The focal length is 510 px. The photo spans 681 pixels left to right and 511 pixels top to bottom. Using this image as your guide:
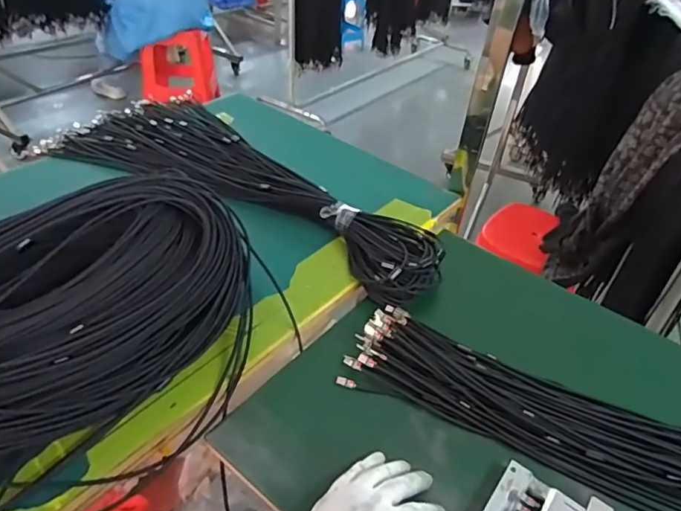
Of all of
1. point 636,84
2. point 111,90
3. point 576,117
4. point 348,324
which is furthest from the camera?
point 111,90

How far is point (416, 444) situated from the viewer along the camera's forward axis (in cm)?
55.5

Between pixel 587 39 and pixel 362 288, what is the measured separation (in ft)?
3.341

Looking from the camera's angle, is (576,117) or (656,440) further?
(576,117)

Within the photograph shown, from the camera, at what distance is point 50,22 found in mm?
2213

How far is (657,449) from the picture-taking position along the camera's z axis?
54.6 centimetres

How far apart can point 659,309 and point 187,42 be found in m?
2.272

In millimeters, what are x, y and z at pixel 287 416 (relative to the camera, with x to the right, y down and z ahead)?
(-58, 178, 577)

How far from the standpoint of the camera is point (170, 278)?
1.851 feet

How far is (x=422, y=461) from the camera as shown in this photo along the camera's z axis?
21.33 inches

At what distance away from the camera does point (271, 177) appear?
2.833 feet

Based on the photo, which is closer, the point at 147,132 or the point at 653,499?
the point at 653,499

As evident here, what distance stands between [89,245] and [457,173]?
64.0 cm

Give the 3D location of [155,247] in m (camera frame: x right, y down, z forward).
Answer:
(-0.204, -0.010, 0.570)

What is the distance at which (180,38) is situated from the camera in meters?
2.423

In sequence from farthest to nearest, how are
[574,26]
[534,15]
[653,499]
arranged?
[574,26], [534,15], [653,499]

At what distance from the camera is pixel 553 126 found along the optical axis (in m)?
1.678

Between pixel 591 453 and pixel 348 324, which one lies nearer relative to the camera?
pixel 591 453

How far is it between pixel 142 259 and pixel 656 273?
950mm

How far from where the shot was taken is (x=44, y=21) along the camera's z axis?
7.178 feet

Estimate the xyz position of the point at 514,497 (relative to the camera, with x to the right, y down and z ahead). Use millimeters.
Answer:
(171, 236, 503)

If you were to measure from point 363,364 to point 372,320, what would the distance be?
5.7 centimetres

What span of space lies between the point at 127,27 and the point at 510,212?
1880 mm
